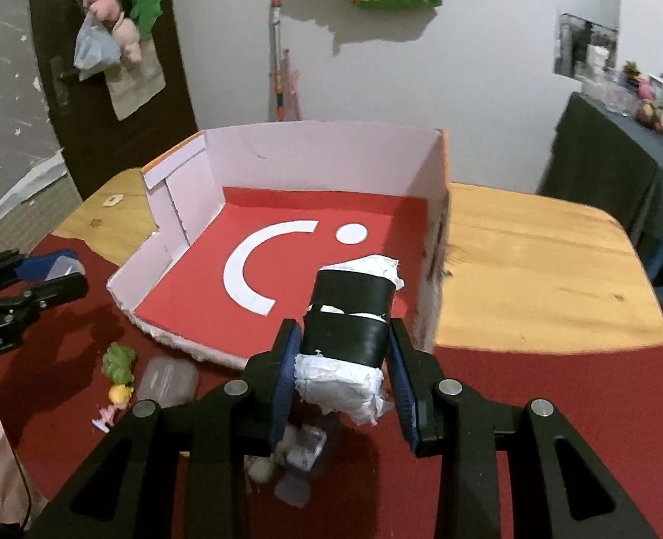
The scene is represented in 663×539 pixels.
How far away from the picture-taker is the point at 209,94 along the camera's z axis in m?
1.32

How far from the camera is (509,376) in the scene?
19.2 cm

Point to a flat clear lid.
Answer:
(168, 378)

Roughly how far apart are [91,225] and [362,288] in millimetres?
549

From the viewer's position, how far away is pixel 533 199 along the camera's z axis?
35.0 centimetres

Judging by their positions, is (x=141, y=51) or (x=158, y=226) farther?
(x=141, y=51)

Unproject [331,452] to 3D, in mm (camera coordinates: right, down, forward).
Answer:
(-1, 115, 170)

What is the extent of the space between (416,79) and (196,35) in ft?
3.54

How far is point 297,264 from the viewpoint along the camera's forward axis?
0.30 metres

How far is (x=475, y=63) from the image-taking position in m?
0.90

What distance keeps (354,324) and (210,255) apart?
261mm

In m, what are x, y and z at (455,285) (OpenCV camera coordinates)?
(0.112, 0.015, 0.266)

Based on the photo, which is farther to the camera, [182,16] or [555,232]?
[182,16]

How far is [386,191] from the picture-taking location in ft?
1.06

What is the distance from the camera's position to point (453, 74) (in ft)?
3.17

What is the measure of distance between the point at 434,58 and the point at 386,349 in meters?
1.24

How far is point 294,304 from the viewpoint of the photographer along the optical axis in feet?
0.87

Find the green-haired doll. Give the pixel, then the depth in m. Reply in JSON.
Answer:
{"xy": [116, 380], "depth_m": 0.199}
